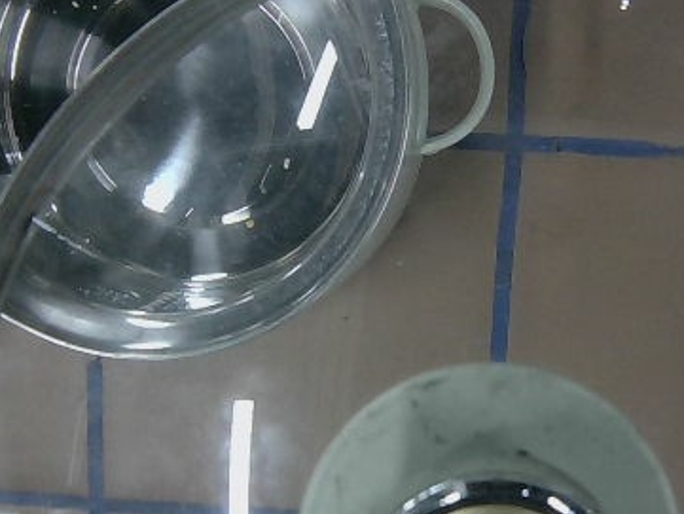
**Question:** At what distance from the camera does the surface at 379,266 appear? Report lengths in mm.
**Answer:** 526 millimetres

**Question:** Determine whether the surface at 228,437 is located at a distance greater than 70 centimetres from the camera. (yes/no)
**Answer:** no

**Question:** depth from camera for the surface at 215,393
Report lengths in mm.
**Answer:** 523 millimetres

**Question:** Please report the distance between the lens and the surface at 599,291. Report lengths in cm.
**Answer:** 51.1 centimetres

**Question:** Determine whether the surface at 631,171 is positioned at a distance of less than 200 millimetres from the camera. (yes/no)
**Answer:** no

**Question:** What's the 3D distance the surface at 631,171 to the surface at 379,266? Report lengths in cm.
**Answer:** 15.9 centimetres

